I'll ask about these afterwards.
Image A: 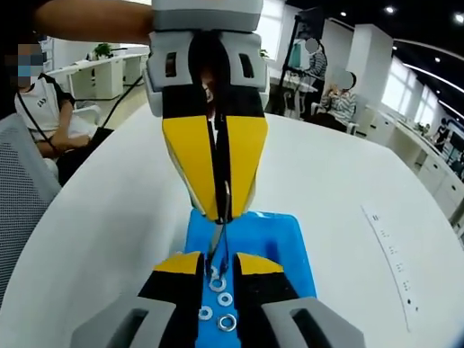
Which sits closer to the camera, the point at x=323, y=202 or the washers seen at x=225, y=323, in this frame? the washers seen at x=225, y=323
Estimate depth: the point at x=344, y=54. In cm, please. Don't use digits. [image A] three hundred fifteen centimetres
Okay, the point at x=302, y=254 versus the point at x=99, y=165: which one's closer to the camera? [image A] the point at x=302, y=254
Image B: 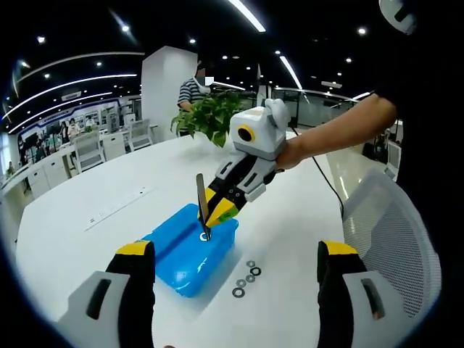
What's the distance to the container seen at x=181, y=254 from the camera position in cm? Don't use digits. twenty-five centimetres
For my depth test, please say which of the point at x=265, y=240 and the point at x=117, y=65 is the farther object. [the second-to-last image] the point at x=117, y=65
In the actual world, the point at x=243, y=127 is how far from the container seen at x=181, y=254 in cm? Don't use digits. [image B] twenty-five centimetres
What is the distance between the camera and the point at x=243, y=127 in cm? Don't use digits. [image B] twenty centimetres
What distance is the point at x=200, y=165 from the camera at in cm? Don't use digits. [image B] sixty-eight centimetres
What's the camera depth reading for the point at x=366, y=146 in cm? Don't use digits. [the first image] sixty-seven centimetres
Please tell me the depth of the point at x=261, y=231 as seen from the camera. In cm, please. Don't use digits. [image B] thirty-two centimetres
